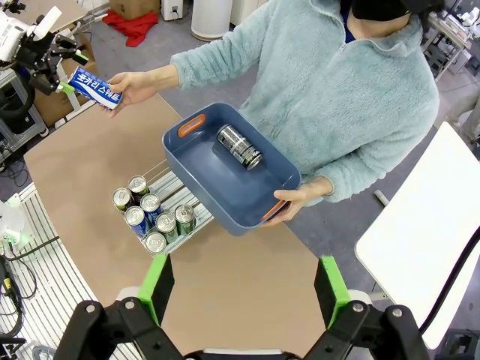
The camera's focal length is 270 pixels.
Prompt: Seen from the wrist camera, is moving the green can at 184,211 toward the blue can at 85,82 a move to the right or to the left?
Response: left

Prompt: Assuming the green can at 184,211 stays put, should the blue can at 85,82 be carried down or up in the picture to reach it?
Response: down

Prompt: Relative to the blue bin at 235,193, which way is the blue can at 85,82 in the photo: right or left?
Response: left

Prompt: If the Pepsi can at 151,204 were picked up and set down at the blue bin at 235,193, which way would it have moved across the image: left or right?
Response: right

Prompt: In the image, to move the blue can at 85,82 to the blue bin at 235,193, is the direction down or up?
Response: down

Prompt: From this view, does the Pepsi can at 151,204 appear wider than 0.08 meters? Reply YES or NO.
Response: NO

